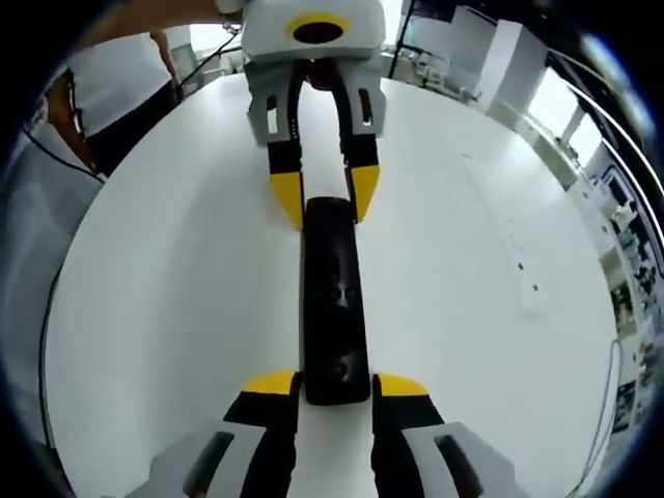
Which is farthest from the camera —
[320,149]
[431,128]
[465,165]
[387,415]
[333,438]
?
[431,128]

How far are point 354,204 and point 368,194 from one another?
14 mm

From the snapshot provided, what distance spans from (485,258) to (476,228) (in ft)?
0.128

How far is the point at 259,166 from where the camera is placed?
211 millimetres

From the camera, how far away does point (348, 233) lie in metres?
0.160

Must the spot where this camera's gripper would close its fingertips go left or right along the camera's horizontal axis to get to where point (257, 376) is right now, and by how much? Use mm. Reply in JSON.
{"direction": "left", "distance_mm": 61}

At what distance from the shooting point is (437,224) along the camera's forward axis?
0.198 meters

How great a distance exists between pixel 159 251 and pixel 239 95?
394 millimetres

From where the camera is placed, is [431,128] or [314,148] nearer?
[314,148]

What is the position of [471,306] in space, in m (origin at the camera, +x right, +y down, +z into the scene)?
(0.117, 0.035, 0.160)

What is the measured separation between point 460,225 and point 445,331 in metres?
0.117

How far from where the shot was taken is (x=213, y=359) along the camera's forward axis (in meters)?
0.122

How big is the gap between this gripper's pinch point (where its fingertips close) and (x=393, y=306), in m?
0.048

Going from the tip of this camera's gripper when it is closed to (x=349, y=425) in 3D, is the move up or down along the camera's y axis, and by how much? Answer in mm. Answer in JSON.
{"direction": "down", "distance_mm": 47}

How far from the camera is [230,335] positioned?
132mm

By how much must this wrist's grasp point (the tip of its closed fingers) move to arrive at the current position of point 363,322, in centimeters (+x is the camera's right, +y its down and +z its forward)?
(0.6, -2.1, 0.1)

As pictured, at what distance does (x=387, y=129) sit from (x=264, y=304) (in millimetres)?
305

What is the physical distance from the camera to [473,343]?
0.145 m

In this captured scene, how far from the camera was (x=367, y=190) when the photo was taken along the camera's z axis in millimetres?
157

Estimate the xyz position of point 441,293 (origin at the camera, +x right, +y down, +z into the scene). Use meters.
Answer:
(0.087, 0.022, 0.163)

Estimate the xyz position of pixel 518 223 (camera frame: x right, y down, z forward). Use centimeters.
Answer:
(26.1, -6.0, 22.7)

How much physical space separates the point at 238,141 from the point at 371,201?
195mm

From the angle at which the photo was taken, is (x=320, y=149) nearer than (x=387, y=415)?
No

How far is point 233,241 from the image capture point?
0.542 ft

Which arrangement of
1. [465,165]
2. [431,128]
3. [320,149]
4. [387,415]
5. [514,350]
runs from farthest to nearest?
[431,128] > [465,165] > [320,149] > [514,350] > [387,415]

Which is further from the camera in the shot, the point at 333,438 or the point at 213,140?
the point at 213,140

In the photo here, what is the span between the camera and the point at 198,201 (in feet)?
0.596
